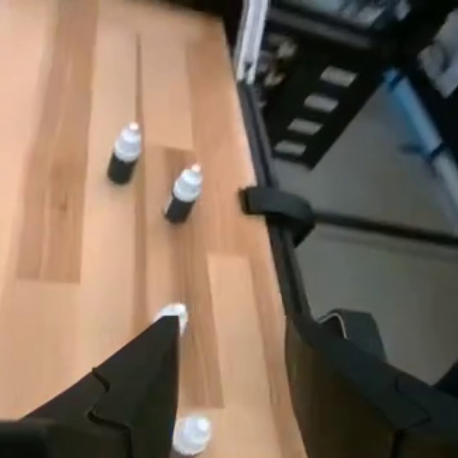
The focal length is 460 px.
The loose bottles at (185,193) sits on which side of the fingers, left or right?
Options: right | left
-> left
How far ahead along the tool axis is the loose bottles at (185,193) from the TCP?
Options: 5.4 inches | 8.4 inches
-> 8.4 inches
